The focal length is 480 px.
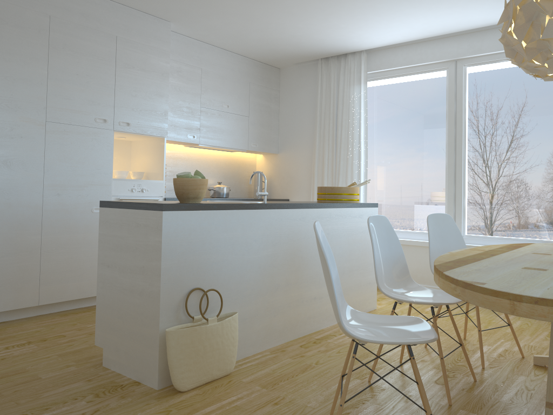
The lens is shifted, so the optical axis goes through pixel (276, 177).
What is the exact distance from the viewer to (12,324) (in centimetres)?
356

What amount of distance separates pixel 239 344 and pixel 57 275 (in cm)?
183

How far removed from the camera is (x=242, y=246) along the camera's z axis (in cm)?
294

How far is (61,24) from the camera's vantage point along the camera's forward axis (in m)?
3.90

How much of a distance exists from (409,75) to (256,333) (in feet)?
11.7

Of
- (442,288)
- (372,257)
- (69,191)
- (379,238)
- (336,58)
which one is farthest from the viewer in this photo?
(336,58)

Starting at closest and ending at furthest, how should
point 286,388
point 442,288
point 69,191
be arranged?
point 442,288, point 286,388, point 69,191

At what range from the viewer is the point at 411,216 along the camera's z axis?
530 cm

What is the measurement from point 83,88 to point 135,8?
961mm

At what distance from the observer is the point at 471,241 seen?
15.9ft

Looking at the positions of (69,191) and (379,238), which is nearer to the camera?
(379,238)

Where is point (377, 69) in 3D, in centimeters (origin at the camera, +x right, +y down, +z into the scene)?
(117, -124, 553)

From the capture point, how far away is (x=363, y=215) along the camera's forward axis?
13.5 ft

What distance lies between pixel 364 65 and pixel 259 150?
5.45 feet

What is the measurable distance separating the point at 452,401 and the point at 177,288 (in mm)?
1508

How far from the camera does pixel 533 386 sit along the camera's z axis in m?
2.59

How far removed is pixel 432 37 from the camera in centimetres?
513

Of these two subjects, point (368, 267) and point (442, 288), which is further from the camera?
point (368, 267)

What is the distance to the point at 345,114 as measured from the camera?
224 inches

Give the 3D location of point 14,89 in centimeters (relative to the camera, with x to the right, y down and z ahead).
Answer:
(-198, -66, 362)

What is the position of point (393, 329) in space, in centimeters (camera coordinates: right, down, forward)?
(49, 64, 202)

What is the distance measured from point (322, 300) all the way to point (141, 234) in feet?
5.31

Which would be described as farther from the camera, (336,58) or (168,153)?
(336,58)
